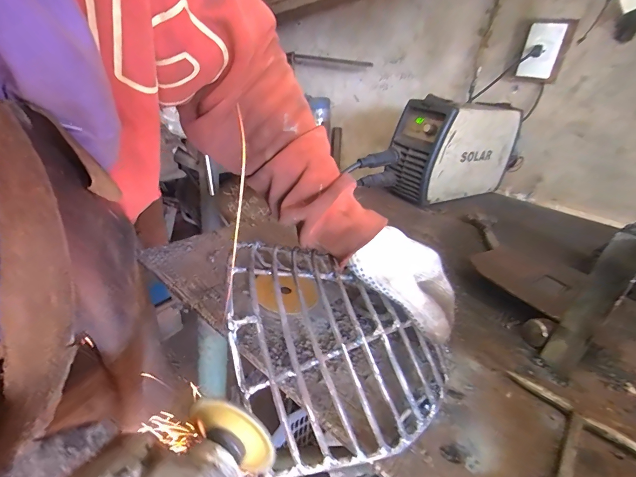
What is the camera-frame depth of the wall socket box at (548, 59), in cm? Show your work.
Opposite edges: (556, 19), (531, 81)
Actual span across the view ≈ 15.8 cm
Span in the image = √((556 − 531)² + (81 − 19)²) = 67 px
Focal length ≈ 330 px
Distance from the camera = focal length × actual span / span in the image = 330 × 15.8 / 67 = 77.8 cm
